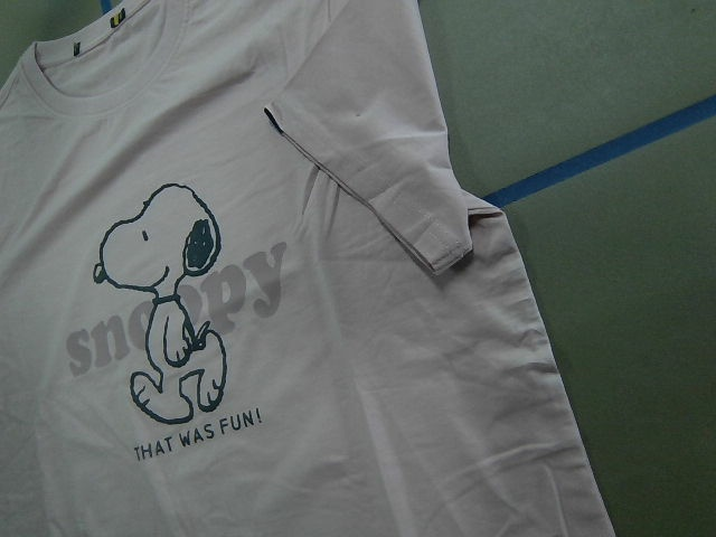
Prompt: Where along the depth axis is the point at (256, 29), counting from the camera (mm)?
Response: 377mm

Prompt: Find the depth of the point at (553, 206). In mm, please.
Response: 288mm

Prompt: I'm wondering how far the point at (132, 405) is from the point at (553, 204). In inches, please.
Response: 12.6in

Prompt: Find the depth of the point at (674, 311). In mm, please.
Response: 259mm

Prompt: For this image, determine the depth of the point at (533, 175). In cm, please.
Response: 29.4cm

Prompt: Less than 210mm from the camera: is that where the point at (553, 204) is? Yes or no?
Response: no

